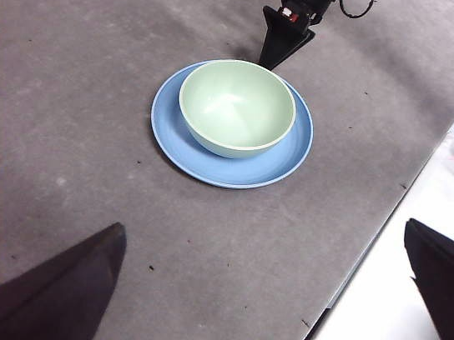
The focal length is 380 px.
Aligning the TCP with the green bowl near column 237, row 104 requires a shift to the left.
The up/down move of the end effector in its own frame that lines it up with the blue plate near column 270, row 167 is 12 centimeters down.
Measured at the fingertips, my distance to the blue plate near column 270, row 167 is 33 centimeters.
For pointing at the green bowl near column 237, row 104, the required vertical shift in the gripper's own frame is down.
